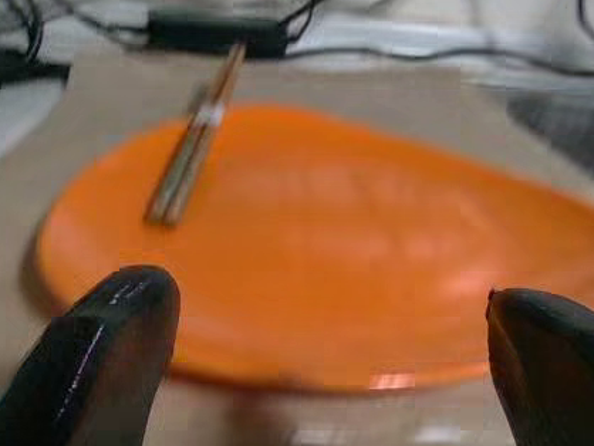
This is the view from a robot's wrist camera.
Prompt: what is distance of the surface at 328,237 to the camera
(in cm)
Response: around 25.0 cm

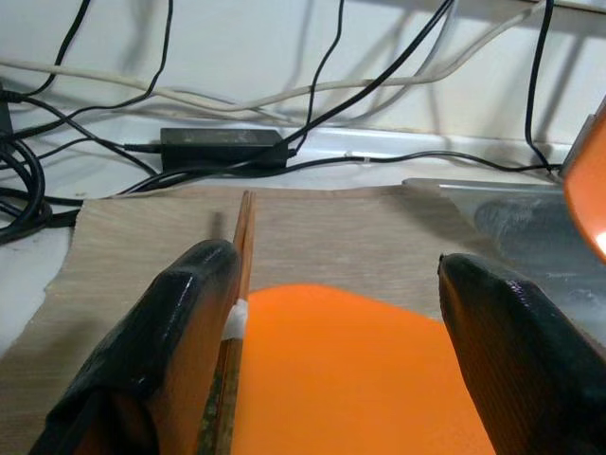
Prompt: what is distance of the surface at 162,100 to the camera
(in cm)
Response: around 42.4 cm

